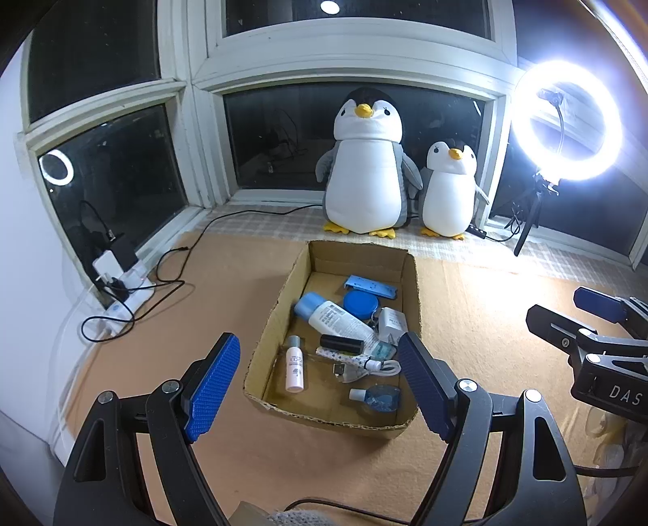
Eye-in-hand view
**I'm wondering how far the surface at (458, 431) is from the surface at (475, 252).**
Around 20.3 inches, point to point.

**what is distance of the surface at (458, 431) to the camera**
Somewhere near 2.0 inches.

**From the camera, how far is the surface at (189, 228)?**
The surface at (189, 228) sits about 22.5 inches away.

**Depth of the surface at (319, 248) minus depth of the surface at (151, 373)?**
Roughly 4.9 inches.

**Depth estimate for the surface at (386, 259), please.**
It's about 15.1 inches away.

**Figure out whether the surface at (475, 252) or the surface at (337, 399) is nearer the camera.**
The surface at (337, 399) is closer to the camera.

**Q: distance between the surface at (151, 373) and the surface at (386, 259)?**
I'd say 15.8 inches.

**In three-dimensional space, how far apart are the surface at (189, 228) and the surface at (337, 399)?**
It's about 21.2 inches.

